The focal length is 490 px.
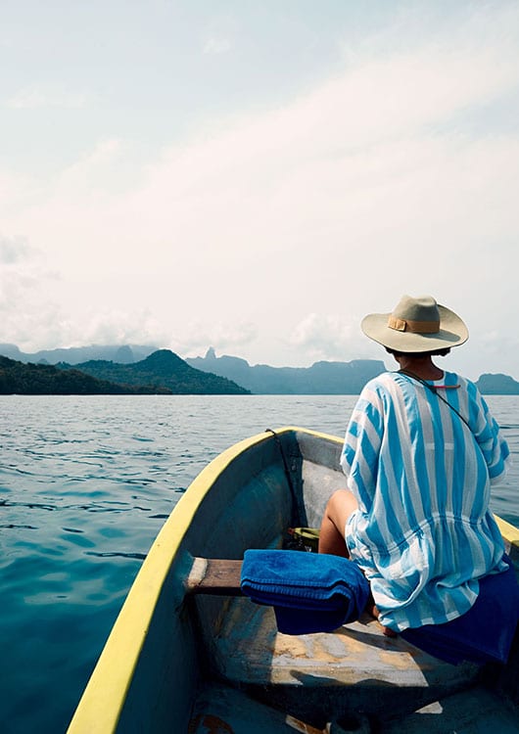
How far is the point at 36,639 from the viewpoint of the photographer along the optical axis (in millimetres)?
3574

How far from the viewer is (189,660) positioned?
222 cm

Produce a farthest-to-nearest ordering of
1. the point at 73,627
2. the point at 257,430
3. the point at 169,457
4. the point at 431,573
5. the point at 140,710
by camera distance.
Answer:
the point at 257,430
the point at 169,457
the point at 73,627
the point at 431,573
the point at 140,710

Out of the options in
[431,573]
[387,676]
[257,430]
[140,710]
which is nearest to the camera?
[140,710]

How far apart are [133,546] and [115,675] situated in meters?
4.30

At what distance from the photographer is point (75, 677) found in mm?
3168

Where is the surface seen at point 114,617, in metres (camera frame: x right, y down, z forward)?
(-1.18, 2.03, 3.98)

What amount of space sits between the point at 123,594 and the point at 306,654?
94.0 inches

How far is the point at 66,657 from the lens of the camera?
338cm

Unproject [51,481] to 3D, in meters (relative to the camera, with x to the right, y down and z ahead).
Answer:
(-3.88, 2.13, 9.15)

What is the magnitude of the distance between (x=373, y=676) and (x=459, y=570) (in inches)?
30.9

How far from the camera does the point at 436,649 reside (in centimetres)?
212

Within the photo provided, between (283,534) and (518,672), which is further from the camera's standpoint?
(283,534)

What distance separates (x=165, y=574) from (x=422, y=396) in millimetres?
1323

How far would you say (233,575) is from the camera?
2152 mm

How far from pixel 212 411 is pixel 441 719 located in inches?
1575

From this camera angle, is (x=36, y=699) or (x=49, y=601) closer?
(x=36, y=699)

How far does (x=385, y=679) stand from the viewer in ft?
7.67

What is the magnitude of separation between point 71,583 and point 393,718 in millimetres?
3271

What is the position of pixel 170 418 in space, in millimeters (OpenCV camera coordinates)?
(-5489, 3184, 30359)

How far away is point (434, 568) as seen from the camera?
1.99 m

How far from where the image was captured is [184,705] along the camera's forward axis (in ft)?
6.81

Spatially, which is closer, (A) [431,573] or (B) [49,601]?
(A) [431,573]
